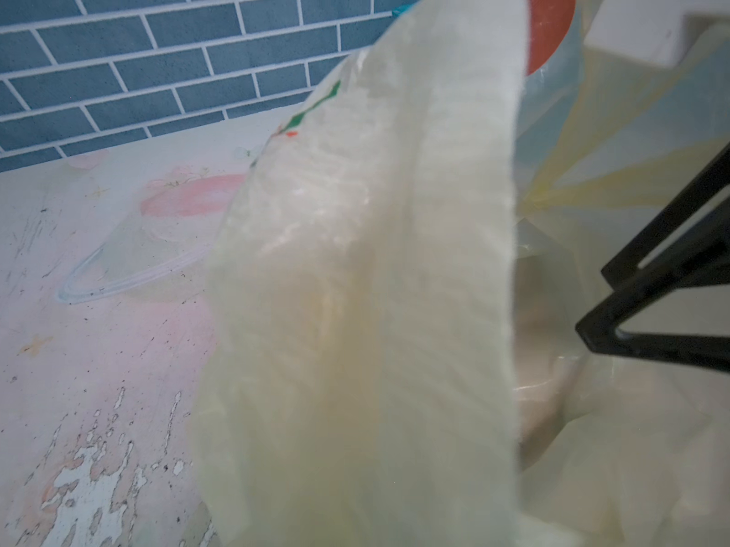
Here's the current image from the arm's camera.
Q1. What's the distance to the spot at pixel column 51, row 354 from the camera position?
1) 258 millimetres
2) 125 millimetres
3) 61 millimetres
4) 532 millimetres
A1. 1

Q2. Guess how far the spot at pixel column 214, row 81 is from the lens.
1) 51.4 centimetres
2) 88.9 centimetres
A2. 1

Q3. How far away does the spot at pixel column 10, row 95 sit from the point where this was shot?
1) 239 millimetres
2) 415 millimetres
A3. 2

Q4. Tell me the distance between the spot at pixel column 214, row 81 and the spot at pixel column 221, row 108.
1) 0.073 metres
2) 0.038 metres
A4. 2

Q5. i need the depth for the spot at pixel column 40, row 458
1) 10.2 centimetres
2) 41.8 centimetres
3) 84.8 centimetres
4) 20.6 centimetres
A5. 4

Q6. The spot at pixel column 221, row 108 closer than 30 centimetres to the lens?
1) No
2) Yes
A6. 1

